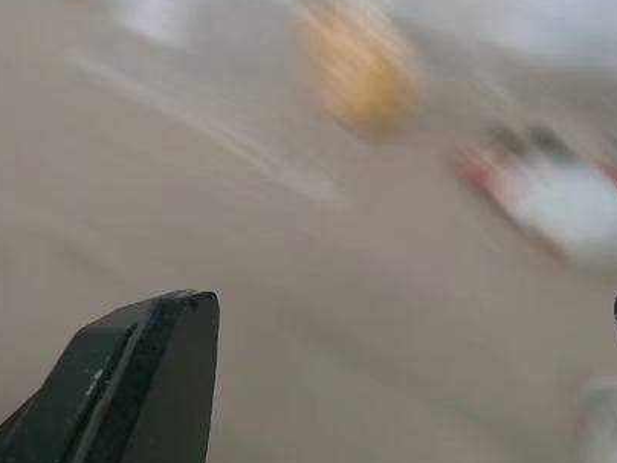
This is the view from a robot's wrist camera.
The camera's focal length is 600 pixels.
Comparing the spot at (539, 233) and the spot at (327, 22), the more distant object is the spot at (327, 22).
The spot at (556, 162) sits 33.3 centimeters from the camera.
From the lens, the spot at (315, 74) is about 42.3 centimeters away.
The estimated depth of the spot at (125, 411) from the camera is 6.4 centimeters.
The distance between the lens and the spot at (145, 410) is 6.6 centimeters.
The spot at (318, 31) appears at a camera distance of 40.6 centimeters.
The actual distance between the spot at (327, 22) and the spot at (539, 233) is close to 19.9 centimeters.
